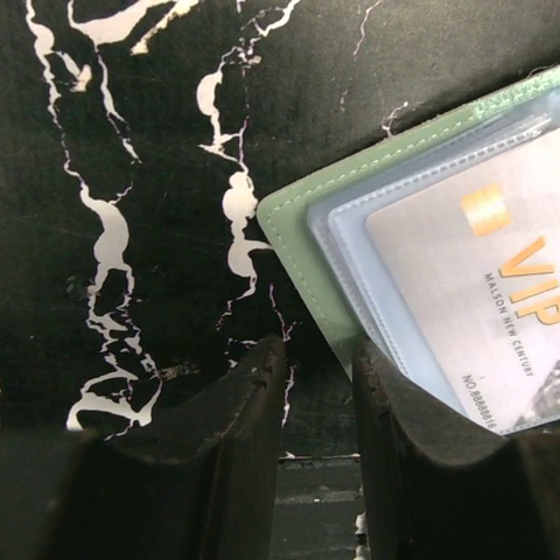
From the tips of the fingers, how far forward along the approach axis is the sage-green card holder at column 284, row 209? In centimetres, please.
Answer:
1.4 cm
Tell me the sideways offset of the sage-green card holder relative to the end effector. In centimetres, please.
Answer:
Left by 0.8 cm
does the VIP credit card fall within 3 cm of gripper tips
Answer:
No
